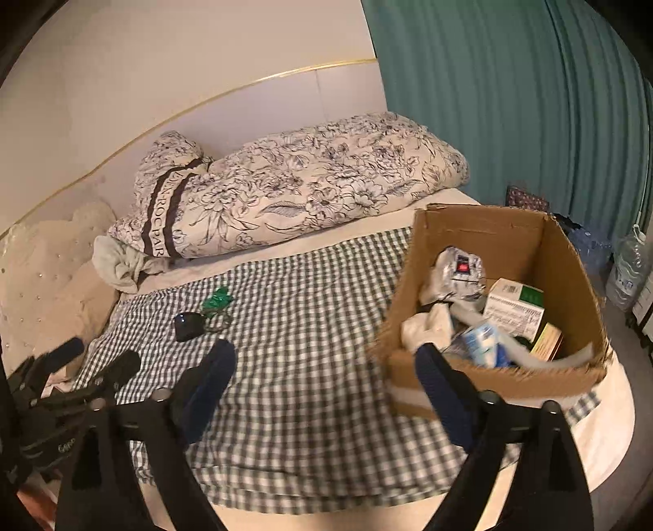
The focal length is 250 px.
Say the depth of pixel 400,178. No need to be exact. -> 67 centimeters.
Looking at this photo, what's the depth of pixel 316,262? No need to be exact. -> 57 centimeters.
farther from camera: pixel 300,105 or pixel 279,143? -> Pixel 300,105.
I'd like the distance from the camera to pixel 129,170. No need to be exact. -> 116 centimeters.
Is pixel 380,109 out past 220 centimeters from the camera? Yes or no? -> No.
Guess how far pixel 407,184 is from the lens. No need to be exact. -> 67 centimeters.
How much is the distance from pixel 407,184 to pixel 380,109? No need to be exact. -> 73 centimeters.
